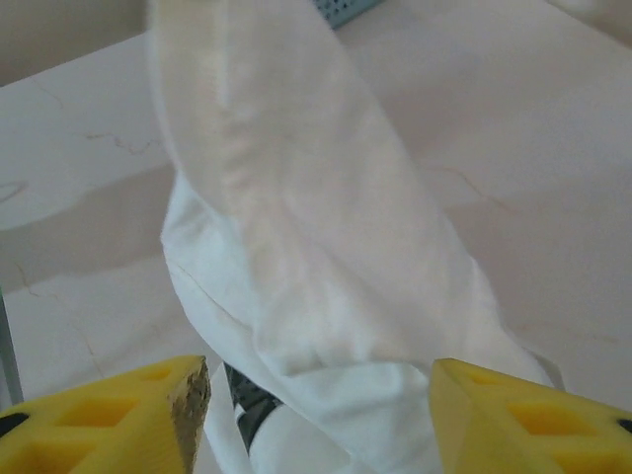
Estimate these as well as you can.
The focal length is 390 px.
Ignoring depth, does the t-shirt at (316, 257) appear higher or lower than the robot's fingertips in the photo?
higher
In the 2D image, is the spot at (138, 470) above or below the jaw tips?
below
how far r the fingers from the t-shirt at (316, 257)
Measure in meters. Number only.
0.036
